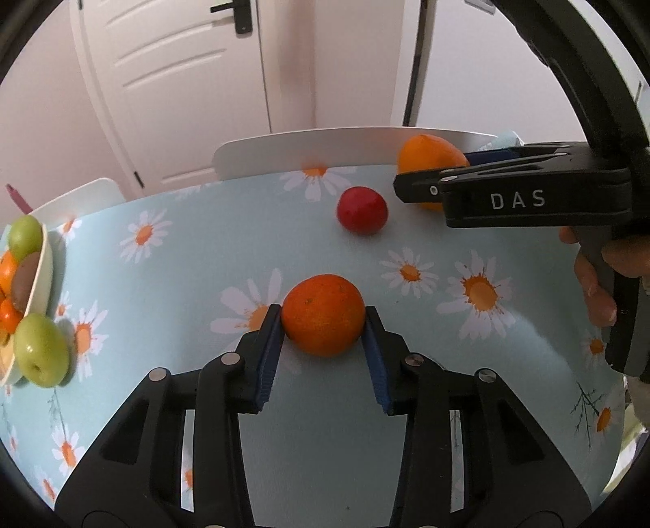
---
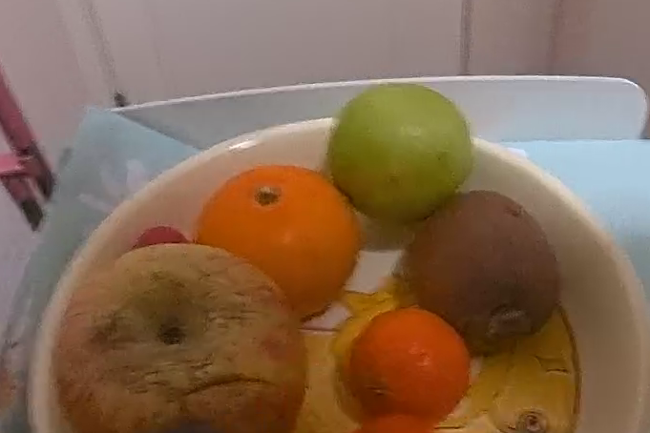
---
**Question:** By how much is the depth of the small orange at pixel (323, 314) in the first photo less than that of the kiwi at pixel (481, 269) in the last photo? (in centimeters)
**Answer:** 7.8

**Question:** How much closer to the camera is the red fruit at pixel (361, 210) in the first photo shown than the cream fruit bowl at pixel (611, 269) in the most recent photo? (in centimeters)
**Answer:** 3.6

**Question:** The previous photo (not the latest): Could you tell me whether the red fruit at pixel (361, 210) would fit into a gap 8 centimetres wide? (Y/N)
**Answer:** Y

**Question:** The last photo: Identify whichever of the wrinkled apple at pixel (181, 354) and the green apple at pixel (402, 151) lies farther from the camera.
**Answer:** green apple

